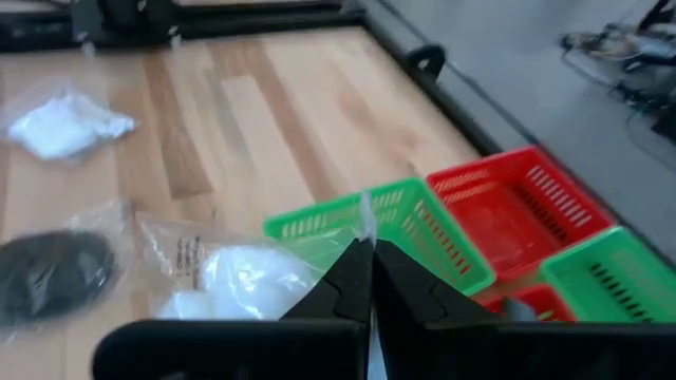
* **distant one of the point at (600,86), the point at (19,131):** the point at (600,86)
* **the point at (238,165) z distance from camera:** 0.372m
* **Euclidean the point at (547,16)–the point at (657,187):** 2.142m
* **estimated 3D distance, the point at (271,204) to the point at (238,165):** 0.064m
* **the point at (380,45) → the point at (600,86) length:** 2.759m
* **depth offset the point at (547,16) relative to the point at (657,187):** 1.360m
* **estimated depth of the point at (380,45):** 0.579m
